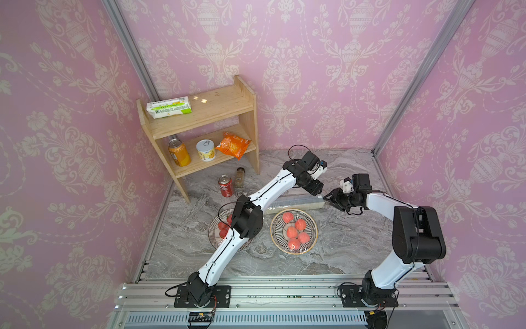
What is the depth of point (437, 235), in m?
0.48
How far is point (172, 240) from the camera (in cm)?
89.6
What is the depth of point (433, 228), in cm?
48.8
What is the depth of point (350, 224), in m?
0.94
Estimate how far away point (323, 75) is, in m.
0.90
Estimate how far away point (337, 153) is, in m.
1.22
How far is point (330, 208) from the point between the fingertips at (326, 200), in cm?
5.4
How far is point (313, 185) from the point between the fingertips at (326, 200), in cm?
15.4
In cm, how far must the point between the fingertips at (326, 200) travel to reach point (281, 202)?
21.6
